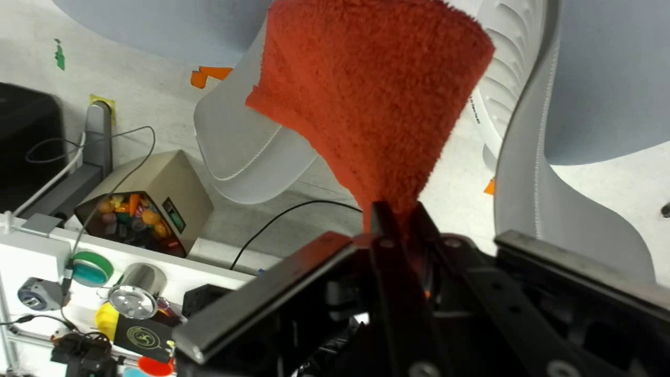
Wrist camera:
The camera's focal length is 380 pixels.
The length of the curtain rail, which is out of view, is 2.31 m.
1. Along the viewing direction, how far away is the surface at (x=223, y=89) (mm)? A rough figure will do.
564
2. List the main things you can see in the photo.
red-orange cloth, black gripper, grey chairs, open box of colourful items, cables, metal cup-like container, roll of green tape
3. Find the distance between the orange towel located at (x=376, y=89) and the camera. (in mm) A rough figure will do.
175
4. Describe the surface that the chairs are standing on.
The chairs are on a pale, light-grey floor with a few bits of coloured tape on it.
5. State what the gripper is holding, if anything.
The gripper is holding a fluffy red-orange cloth.
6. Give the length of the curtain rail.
The curtain rail is 2.31 m long.
